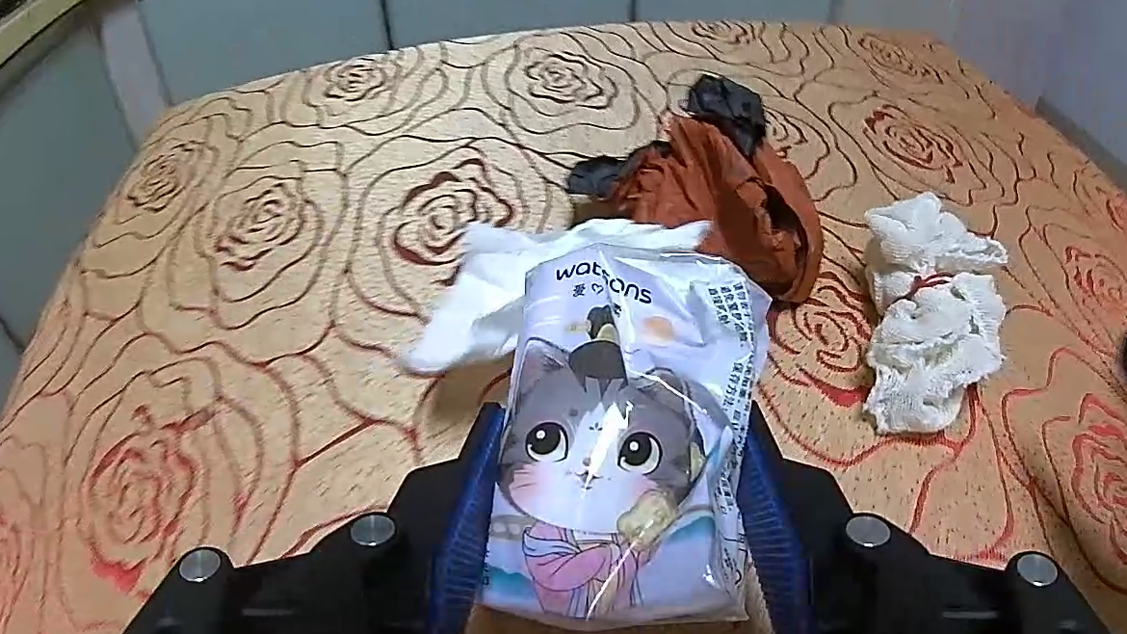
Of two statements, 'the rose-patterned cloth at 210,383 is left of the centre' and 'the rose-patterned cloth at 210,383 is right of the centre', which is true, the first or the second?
the first
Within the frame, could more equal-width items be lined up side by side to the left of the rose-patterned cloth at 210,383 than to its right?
no
